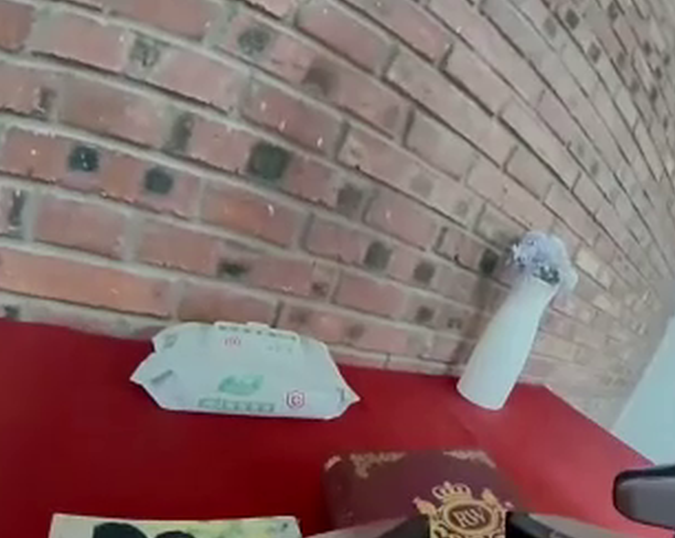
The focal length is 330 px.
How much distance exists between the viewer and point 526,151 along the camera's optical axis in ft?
1.649

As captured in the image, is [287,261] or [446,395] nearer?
[287,261]

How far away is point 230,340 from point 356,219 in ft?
0.716

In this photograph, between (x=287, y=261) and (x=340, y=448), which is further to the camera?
(x=287, y=261)

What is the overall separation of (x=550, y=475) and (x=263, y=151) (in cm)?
53.8

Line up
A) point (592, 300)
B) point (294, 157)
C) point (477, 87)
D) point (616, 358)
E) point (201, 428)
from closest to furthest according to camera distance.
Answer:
point (201, 428) → point (294, 157) → point (477, 87) → point (592, 300) → point (616, 358)

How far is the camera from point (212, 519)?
19.1 centimetres

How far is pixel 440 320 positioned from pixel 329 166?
30.1 centimetres

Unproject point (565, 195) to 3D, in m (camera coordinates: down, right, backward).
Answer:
(-0.170, 0.427, -0.558)

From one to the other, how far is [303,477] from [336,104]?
39.4cm

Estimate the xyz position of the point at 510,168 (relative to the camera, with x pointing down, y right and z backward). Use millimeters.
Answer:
(-179, 269, -503)

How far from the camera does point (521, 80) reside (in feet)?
1.516

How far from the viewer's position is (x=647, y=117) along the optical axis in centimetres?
57.2

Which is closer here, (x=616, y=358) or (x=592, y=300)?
(x=592, y=300)

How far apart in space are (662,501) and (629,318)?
1.066 m

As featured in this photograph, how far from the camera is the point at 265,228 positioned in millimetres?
422

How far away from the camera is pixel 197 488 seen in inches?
8.40

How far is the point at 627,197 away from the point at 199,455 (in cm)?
95.6

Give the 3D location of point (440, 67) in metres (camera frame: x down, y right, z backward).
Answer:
(-0.279, 0.117, -0.426)

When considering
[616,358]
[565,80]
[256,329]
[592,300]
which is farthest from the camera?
[616,358]

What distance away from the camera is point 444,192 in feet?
1.579

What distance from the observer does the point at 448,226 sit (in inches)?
19.60

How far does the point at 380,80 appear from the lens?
16.24 inches
